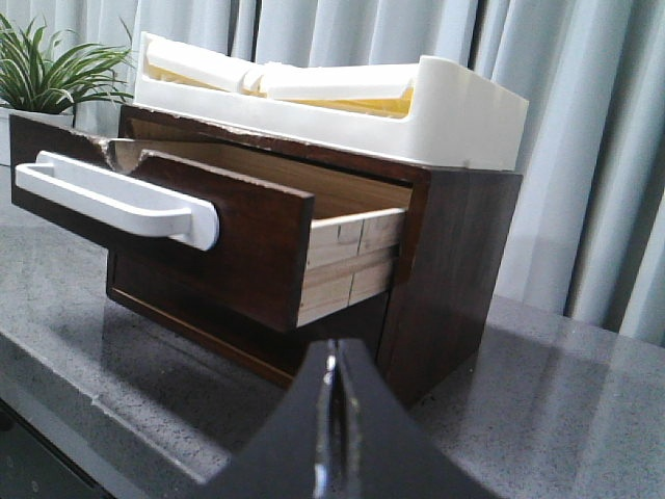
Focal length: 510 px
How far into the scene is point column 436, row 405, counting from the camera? roughly 446 millimetres
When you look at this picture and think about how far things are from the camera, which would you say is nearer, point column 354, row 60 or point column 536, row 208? point column 536, row 208
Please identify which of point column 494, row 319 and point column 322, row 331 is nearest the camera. point column 322, row 331
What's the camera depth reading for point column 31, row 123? roughly 415 millimetres
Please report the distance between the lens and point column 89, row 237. roughly 383 millimetres
